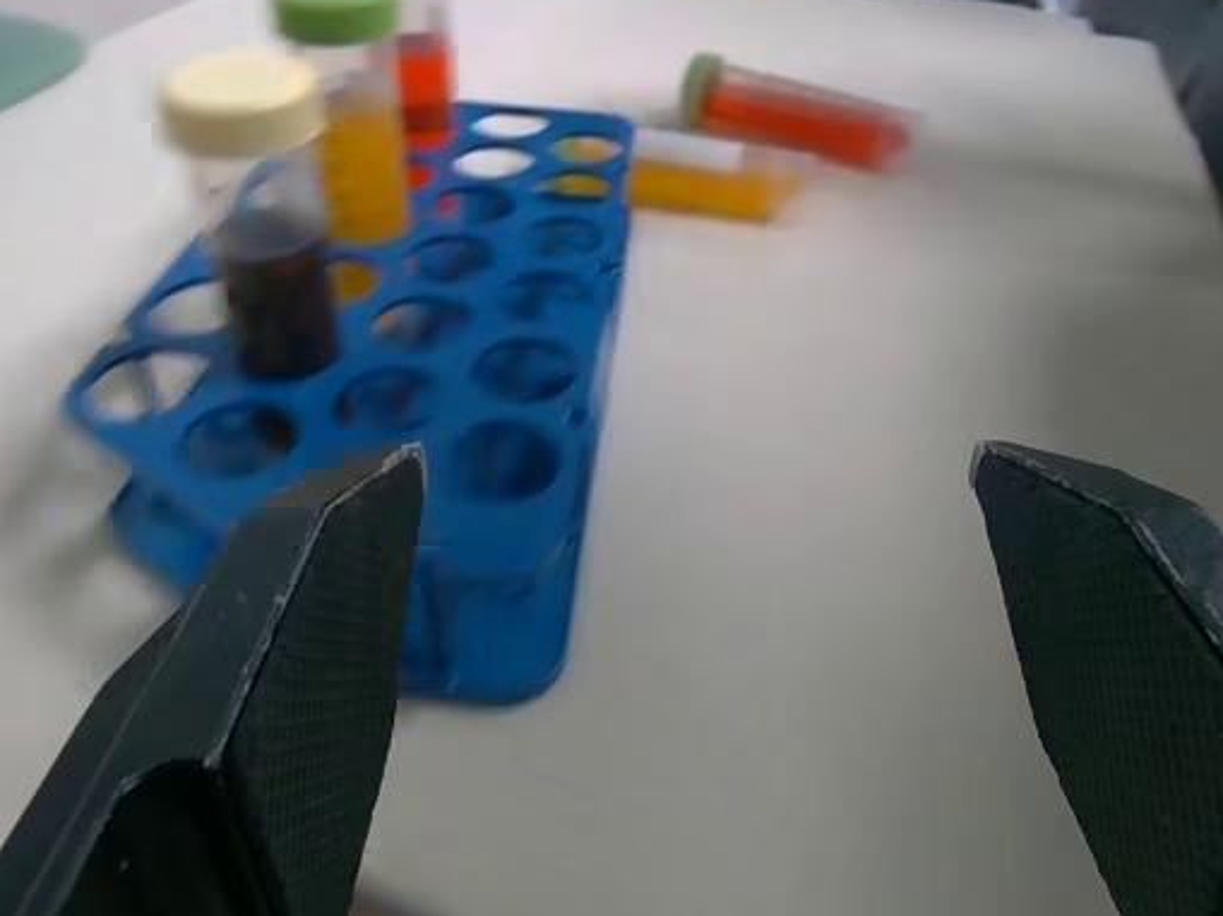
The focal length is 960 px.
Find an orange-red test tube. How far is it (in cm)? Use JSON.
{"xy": [734, 102], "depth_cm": 46.9}
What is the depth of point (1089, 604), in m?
0.078
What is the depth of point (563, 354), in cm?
26.2
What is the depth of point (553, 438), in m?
0.230
